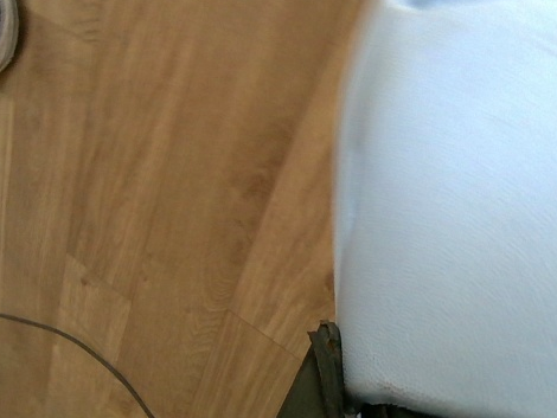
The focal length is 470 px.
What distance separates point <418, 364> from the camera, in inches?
around 2.8 inches

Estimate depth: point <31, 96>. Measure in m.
around 0.563 metres

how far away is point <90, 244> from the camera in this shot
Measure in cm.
around 55.4 centimetres

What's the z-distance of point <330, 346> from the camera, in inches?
around 3.1 inches

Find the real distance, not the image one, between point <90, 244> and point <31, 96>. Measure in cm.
around 18.3 centimetres

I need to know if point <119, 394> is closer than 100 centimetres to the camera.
yes

